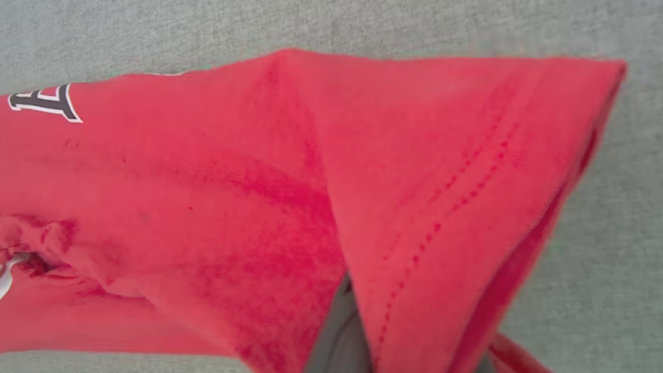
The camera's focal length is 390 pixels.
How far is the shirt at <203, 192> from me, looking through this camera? 7.3 inches
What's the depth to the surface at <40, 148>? 9.5 inches
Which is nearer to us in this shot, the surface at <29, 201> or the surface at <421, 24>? the surface at <421, 24>
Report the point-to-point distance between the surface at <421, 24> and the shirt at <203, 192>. 4.6 inches
